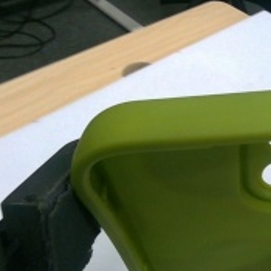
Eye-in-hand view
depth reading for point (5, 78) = 147.4 centimetres.
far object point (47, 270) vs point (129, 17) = Point (129, 17).
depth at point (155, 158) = 7.5 centimetres.
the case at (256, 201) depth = 8.1 centimetres.
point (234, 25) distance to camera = 49.0 centimetres.
